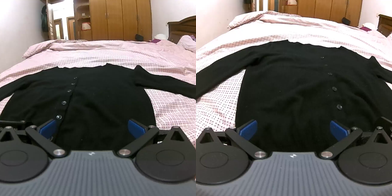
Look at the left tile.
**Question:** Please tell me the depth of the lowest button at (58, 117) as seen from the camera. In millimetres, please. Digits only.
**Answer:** 226

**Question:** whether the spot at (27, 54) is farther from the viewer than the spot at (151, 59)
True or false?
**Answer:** true

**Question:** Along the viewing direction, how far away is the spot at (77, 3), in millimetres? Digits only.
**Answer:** 2362

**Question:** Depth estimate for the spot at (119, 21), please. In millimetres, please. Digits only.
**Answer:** 2385

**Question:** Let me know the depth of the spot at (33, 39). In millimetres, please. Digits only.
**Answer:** 2225

